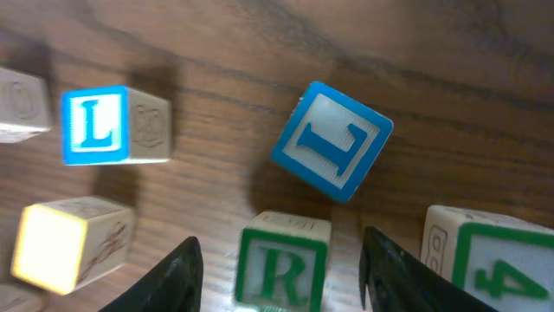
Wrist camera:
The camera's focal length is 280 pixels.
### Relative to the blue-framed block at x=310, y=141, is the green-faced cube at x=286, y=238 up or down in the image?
Down.

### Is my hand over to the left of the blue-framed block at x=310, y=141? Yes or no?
Yes.

